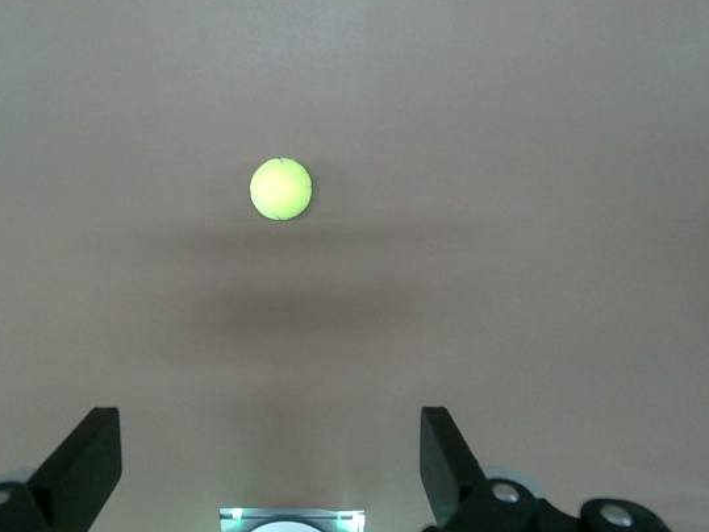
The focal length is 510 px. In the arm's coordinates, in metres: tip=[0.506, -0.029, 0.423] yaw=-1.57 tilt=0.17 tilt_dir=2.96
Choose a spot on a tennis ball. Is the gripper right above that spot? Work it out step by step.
Tennis ball: pixel (280, 183)
Spot straight below the gripper: (305, 188)
Error right in the picture ≈ -0.025 m
Error up in the picture ≈ 0.007 m
Picture right, in the arm's axes = (cos(yaw), sin(yaw)) = (cos(-1.57), sin(-1.57)) = (0.001, -1.000)
Picture up, in the arm's axes = (-sin(yaw), cos(yaw)) = (1.000, 0.001)
Move = error right × picture right + error up × picture up = -0.025 × (0.001, -1.000) + 0.007 × (1.000, 0.001) = (0.007, 0.025) m
New position = tip + move = (0.506, -0.029) + (0.007, 0.025) = (0.513, -0.004) m
Distance to move = √(0.007² + 0.025²) = 0.026 m
Lined up (within 0.02 m)? 0.026 ≥ 0.02, so no
